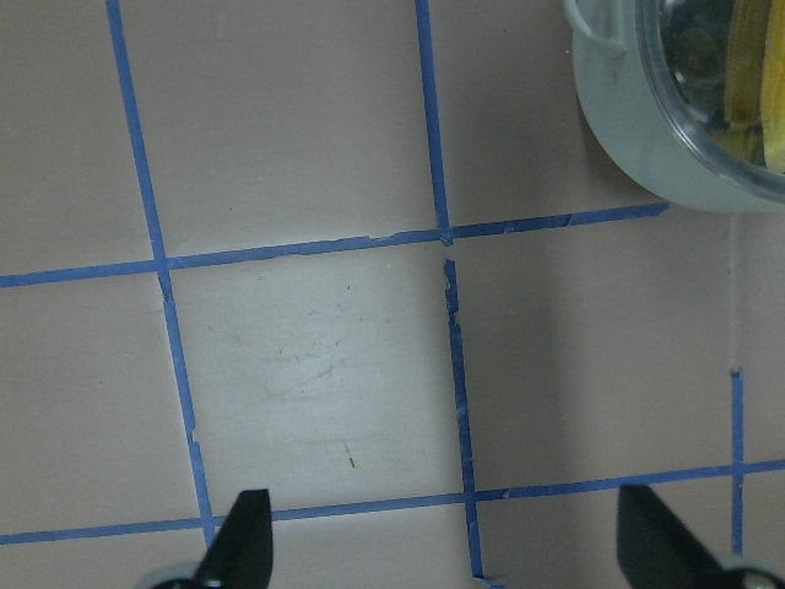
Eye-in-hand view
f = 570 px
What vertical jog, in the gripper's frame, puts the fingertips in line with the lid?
up 8.0 inches
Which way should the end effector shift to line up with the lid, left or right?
right
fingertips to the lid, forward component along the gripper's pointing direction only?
about 10.3 inches
